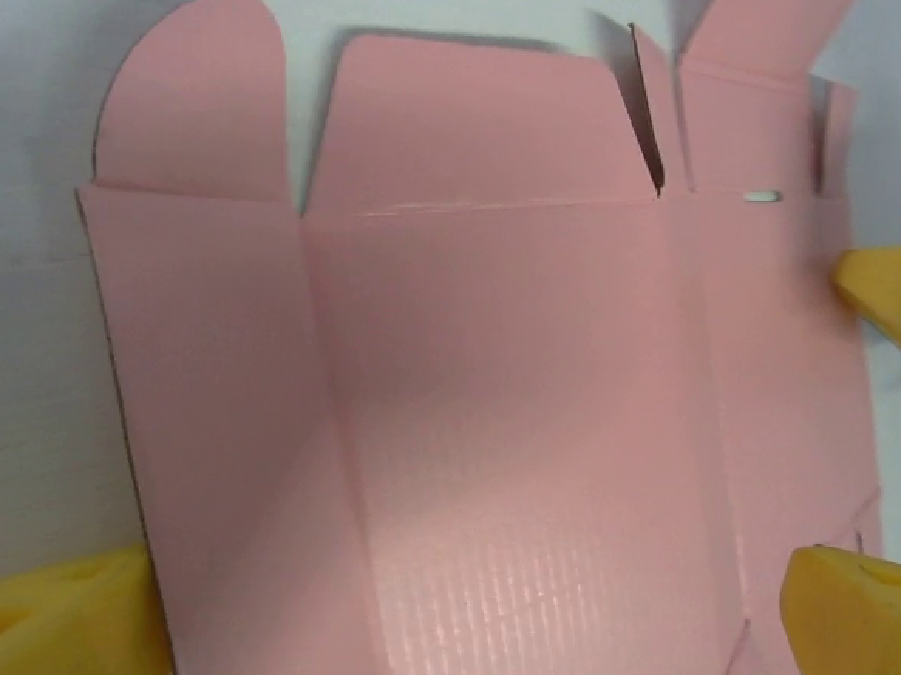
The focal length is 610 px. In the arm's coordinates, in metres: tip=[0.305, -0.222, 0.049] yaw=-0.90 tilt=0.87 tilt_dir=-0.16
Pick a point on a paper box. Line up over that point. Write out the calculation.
Paper box: pixel (512, 382)
Where the gripper would land: (372, 536)
Gap right in the picture ≈ 0.036 m
Gap up in the picture ≈ 0.031 m
Picture right, in the arm's axes = (cos(yaw), sin(yaw)) = (cos(-0.90), sin(-0.90)) = (0.622, -0.783)
Picture up, in the arm's axes = (-sin(yaw), cos(yaw)) = (0.783, 0.622)
Move = gap right × picture right + gap up × picture up = 0.036 × (0.622, -0.783) + 0.031 × (0.783, 0.622) = (0.047, -0.009) m
New position = tip + move = (0.305, -0.222) + (0.047, -0.009) = (0.352, -0.231) m
Distance to move = √(0.047² + (-0.009)²) = 0.048 m
Lined up already (within 0.02 m)? 0.048 ≥ 0.02, so no
